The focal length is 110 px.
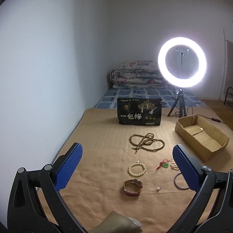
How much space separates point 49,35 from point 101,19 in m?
0.919

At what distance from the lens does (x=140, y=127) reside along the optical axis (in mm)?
582

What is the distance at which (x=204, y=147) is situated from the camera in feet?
0.981

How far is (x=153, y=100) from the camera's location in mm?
537

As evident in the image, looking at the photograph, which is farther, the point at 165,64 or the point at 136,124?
the point at 136,124

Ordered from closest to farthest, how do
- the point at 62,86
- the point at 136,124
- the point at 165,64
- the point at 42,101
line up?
the point at 42,101
the point at 165,64
the point at 62,86
the point at 136,124

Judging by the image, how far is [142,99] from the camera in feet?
1.793

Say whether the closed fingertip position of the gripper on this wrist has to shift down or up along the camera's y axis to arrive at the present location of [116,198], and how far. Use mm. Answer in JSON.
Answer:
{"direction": "down", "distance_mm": 218}

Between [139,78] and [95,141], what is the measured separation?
3.297ft

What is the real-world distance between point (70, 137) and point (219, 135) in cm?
75.3

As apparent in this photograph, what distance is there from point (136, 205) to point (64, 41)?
77.5cm

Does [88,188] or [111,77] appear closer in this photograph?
[88,188]

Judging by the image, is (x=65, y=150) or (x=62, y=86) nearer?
(x=65, y=150)

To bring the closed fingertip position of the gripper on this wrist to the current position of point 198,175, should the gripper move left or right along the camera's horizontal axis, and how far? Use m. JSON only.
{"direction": "right", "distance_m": 0.047}

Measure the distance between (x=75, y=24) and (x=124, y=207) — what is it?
0.934m

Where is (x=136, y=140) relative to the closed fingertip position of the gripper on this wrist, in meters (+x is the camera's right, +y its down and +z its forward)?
(0.078, 0.080, 0.358)

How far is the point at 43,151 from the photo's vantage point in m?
0.370

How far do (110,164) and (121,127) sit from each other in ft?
0.798

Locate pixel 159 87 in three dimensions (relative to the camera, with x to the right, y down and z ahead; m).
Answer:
(0.532, -0.356, 1.261)

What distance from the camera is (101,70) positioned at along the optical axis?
3.531 ft

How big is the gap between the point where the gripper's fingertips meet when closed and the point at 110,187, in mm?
266

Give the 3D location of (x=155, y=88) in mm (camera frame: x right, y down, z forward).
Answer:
(476, -347, 1256)

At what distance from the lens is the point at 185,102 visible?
83.4 cm

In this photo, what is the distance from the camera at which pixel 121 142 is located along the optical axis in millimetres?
494

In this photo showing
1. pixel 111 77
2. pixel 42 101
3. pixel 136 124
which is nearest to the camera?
pixel 42 101

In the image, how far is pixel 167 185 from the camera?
276 millimetres

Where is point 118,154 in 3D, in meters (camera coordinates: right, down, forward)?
(0.008, 0.154, 0.427)
